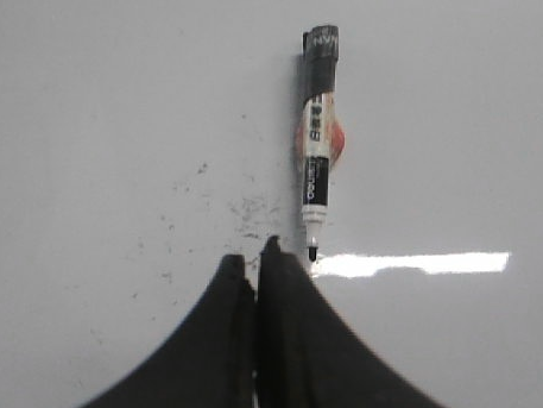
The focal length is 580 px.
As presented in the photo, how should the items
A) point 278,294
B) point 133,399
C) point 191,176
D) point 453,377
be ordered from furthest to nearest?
point 191,176
point 453,377
point 278,294
point 133,399

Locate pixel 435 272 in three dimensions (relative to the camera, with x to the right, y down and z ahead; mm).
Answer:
(95, 40, 346)

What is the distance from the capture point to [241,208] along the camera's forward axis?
1.168 feet

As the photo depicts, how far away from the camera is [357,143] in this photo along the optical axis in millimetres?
359

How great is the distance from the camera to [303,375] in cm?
7.8

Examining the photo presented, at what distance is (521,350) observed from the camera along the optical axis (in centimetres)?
33.8

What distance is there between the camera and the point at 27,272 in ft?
1.15

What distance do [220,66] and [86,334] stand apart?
7.19 inches

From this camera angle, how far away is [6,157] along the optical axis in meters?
0.36

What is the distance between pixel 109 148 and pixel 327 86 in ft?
0.46

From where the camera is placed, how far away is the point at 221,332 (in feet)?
0.29

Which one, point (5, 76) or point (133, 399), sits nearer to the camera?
point (133, 399)

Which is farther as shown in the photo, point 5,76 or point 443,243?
point 5,76

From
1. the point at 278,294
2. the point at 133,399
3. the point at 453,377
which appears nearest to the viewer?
the point at 133,399

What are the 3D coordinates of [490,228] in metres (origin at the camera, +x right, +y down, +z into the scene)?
(0.129, 0.014, 0.350)

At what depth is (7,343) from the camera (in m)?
0.34

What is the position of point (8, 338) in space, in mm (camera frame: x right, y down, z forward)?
(-152, 77, 343)

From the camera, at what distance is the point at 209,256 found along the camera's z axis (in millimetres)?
351

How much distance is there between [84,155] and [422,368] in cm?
23.7

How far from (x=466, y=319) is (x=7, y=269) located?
269 millimetres

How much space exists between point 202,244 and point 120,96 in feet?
0.36

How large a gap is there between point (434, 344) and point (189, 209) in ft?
0.53

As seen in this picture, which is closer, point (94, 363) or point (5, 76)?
point (94, 363)
